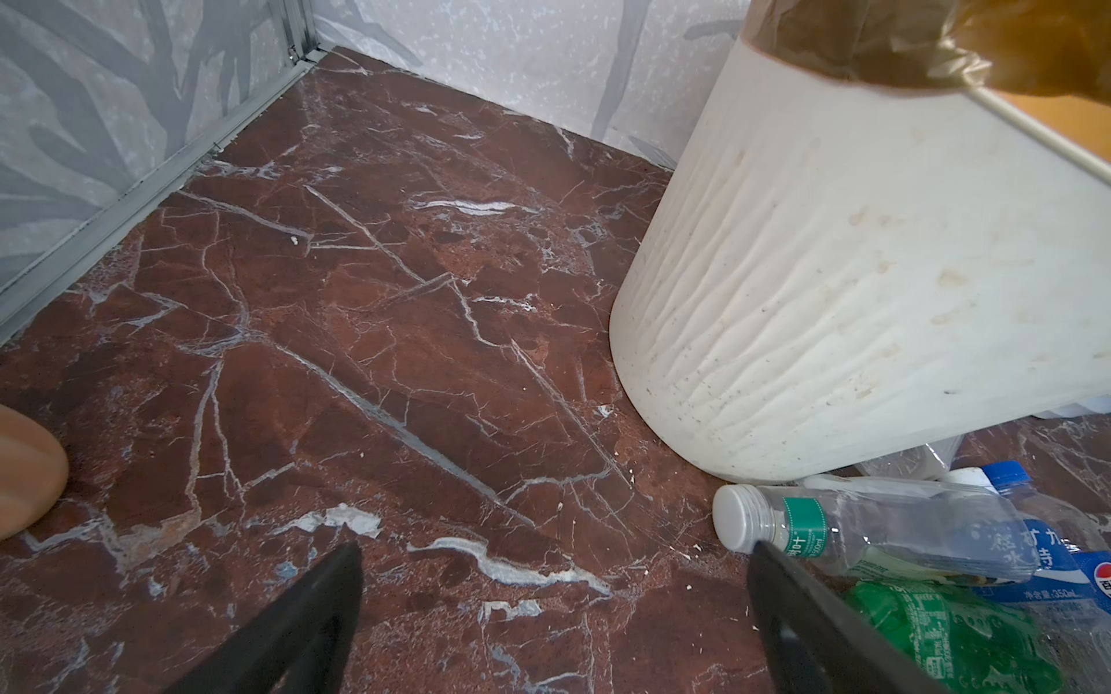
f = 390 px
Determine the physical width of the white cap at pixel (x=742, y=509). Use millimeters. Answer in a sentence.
The span of the white cap at pixel (x=742, y=509) from edge to edge is 40 millimeters.

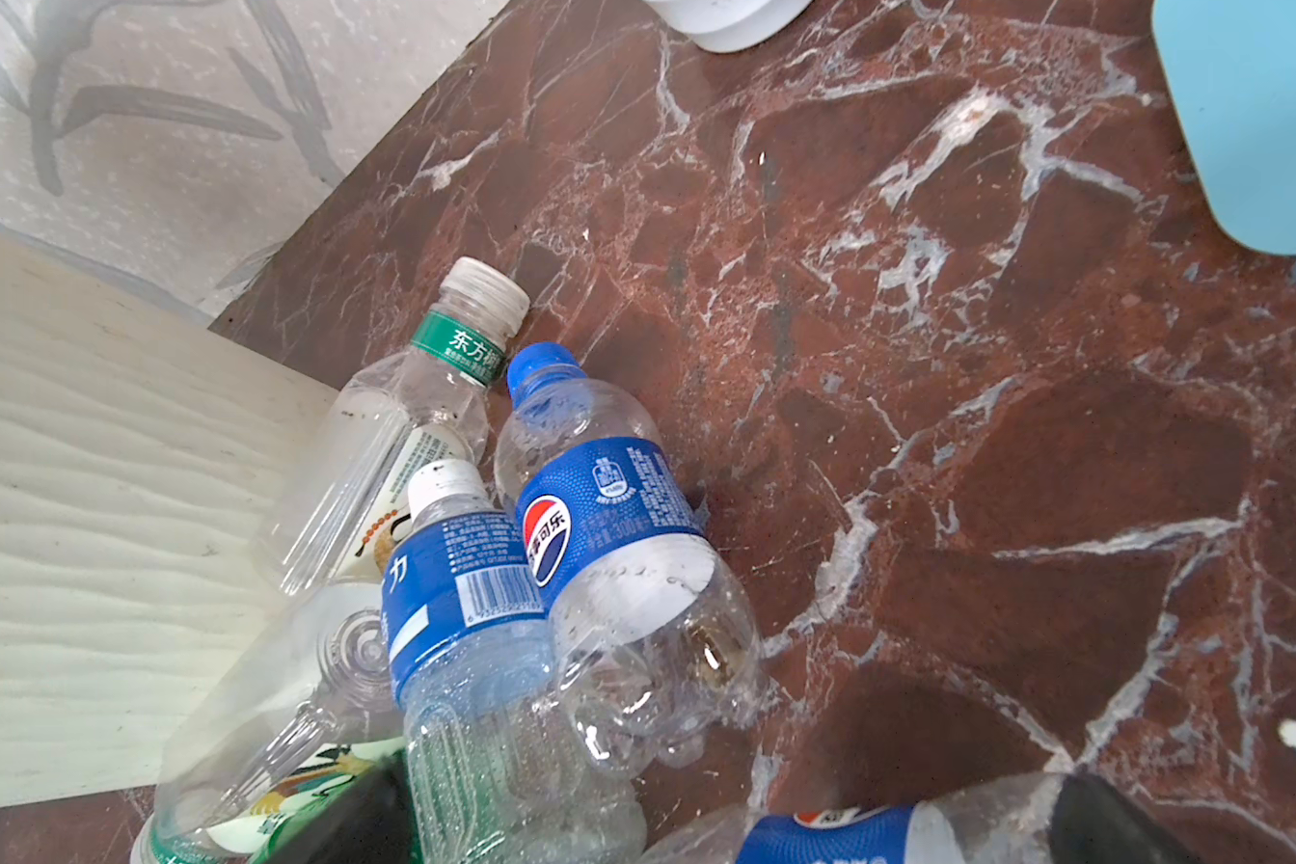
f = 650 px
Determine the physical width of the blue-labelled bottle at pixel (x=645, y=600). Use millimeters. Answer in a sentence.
The span of the blue-labelled bottle at pixel (x=645, y=600) from edge to edge is 53 millimeters.

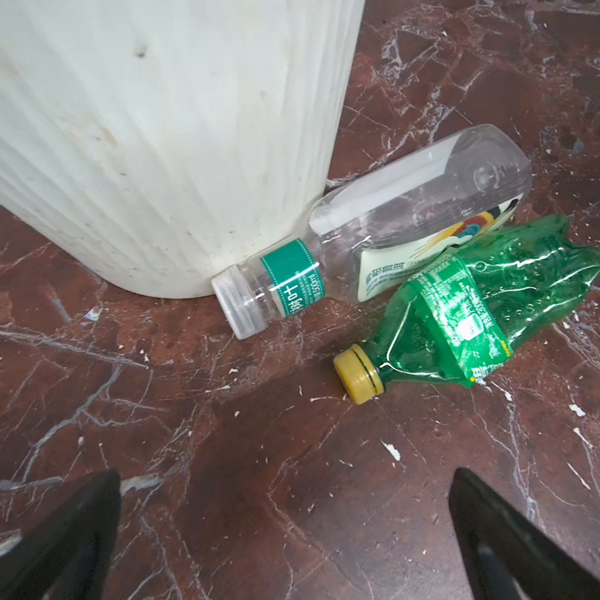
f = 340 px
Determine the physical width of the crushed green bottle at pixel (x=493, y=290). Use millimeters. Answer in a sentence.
The span of the crushed green bottle at pixel (x=493, y=290) from edge to edge is 67 millimeters.

